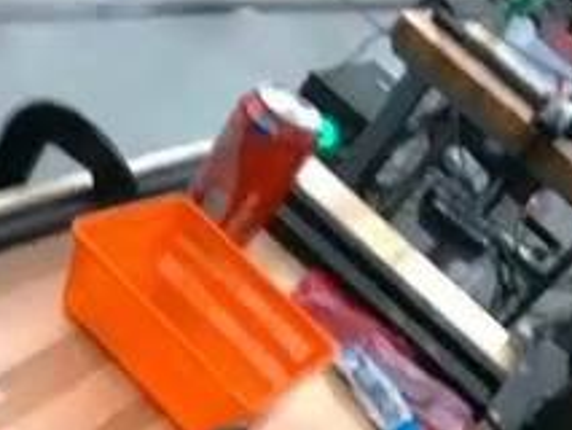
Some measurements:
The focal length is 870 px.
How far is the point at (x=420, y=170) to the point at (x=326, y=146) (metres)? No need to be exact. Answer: Approximately 0.65 metres
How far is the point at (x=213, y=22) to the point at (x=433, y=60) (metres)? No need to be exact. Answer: Approximately 2.17 metres
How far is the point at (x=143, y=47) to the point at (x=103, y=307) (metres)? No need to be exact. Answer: Approximately 2.75 metres
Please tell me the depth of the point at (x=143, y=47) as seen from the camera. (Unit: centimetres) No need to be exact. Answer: Approximately 317 centimetres
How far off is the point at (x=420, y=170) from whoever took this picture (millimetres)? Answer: Approximately 2847 millimetres
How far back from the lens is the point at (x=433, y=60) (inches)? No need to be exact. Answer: Approximately 68 inches
